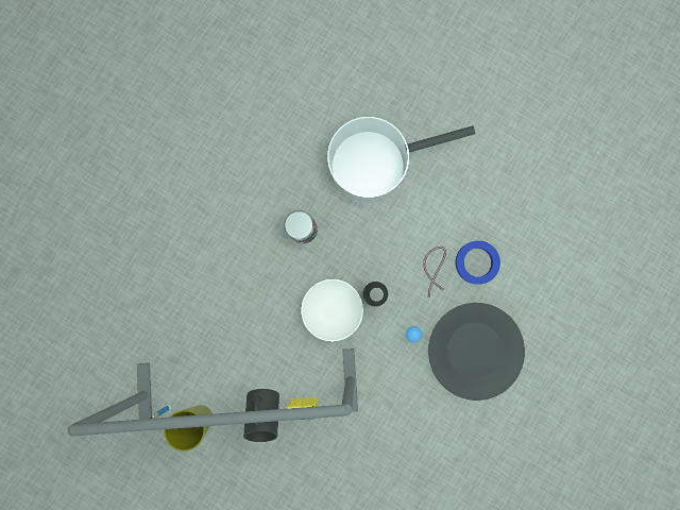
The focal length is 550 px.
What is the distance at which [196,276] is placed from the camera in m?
1.467

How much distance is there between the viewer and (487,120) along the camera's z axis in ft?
4.789

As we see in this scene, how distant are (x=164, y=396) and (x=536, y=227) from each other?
1065mm

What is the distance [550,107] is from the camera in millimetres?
1455

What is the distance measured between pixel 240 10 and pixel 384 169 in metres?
0.579

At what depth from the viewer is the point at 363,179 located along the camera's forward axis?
1460 millimetres

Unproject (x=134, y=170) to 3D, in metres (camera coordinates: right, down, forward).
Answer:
(-0.538, -0.222, 1.491)

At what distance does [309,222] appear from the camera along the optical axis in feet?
4.437

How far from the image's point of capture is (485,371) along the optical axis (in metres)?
1.417

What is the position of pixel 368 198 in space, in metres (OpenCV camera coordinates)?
(0.070, -0.141, 1.363)

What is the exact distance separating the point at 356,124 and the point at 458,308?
539 mm

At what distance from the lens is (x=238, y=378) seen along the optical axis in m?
1.447

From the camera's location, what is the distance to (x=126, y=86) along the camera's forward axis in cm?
150.5

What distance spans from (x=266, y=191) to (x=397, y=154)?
0.362m

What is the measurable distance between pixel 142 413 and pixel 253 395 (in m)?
0.439

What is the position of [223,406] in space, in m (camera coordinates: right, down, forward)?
(-0.298, 0.390, 1.445)

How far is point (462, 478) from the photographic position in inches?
55.42

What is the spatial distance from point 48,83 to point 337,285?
933 millimetres
